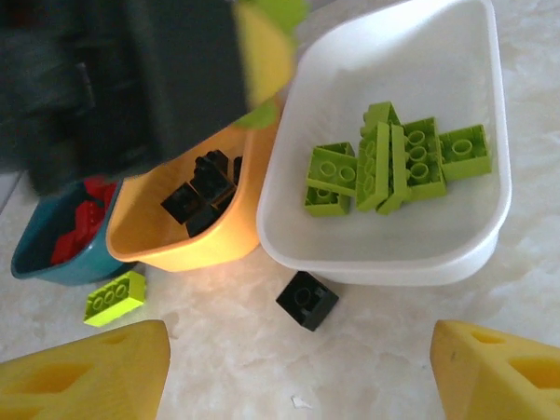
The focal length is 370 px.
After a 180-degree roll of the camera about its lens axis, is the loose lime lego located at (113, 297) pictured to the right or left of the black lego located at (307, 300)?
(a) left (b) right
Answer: b
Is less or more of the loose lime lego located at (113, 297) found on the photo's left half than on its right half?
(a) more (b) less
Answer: a
